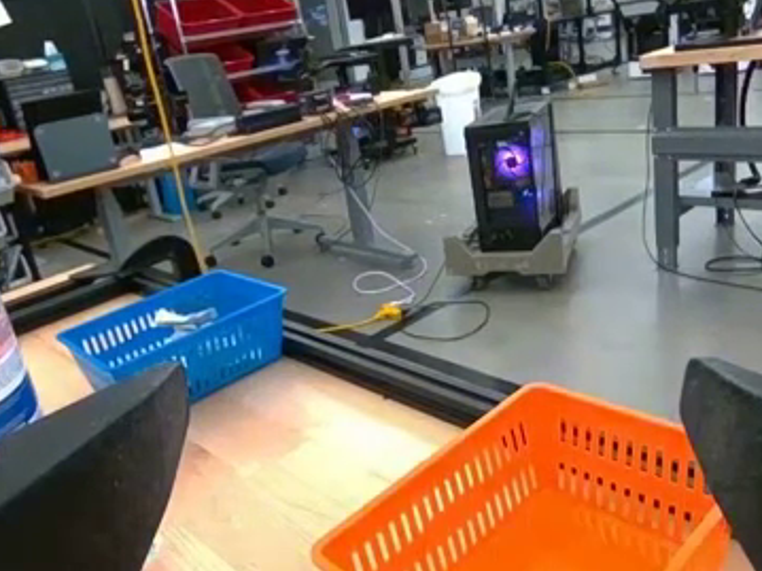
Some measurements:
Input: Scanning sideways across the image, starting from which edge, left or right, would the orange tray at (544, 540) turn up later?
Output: left
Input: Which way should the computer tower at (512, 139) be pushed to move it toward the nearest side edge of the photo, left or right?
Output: right
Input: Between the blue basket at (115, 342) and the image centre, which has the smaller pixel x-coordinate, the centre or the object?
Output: the object
